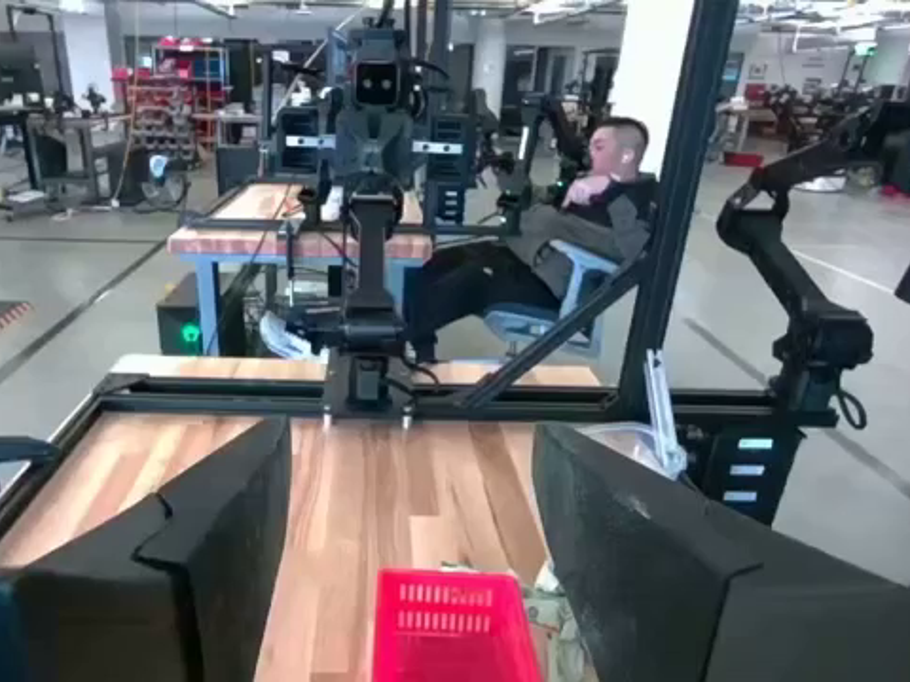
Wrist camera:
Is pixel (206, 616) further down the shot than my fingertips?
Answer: Yes.
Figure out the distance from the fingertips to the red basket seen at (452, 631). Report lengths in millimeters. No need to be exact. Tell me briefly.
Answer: About 448 millimeters from the red basket seen at (452, 631).
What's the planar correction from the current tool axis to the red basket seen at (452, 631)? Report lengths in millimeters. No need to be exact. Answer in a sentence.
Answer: The in-plane displacement from the gripper axis to the red basket seen at (452, 631) amounts to 58 millimeters right and 334 millimeters down.
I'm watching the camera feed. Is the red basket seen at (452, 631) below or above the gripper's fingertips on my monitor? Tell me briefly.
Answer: The red basket seen at (452, 631) appears below the gripper's fingertips in the picture.
